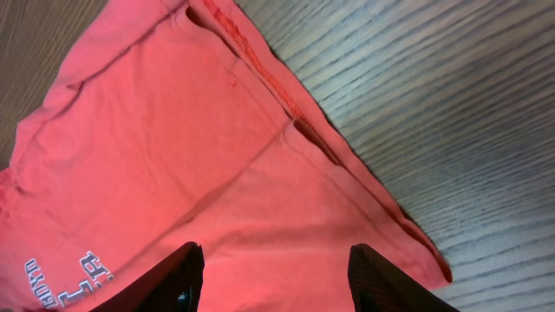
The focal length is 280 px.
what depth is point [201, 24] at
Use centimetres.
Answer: 21.1
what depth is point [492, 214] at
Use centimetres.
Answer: 17.0
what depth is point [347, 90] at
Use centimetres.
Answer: 18.4
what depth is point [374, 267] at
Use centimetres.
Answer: 7.3
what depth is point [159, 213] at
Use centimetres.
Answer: 29.0
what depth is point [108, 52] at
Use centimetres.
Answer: 25.4
